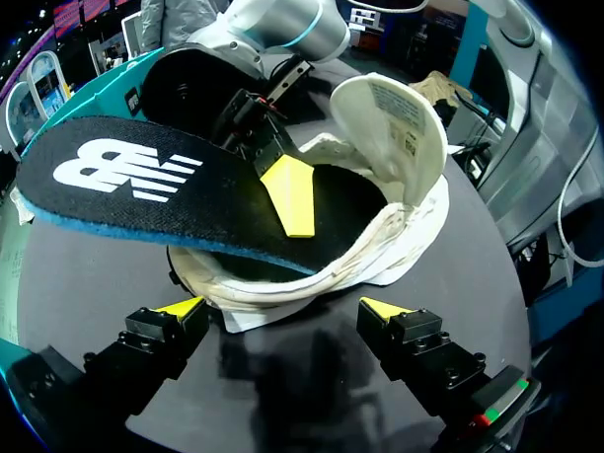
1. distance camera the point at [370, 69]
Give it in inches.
About 108.7in.
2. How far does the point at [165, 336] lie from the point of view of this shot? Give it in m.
Somewhere near 0.055m.
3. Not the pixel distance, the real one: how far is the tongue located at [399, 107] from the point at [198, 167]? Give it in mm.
The distance is about 105mm.
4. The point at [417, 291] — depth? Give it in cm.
Somewhere near 19.1cm.
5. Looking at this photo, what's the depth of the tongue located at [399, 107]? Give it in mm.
The tongue located at [399, 107] sits about 91mm away.
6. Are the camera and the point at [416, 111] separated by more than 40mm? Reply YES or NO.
YES.
